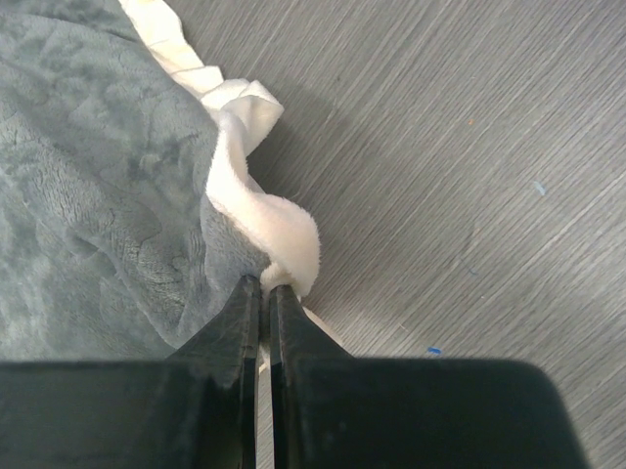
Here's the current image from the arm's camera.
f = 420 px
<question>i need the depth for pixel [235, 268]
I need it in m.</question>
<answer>0.14 m</answer>
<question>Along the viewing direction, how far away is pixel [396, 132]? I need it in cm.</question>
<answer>27 cm</answer>
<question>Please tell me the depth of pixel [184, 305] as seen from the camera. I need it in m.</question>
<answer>0.23 m</answer>
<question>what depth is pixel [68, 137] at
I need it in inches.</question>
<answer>10 in</answer>
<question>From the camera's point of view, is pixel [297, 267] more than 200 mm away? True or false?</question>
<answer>false</answer>
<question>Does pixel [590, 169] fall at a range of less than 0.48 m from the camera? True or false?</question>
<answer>true</answer>
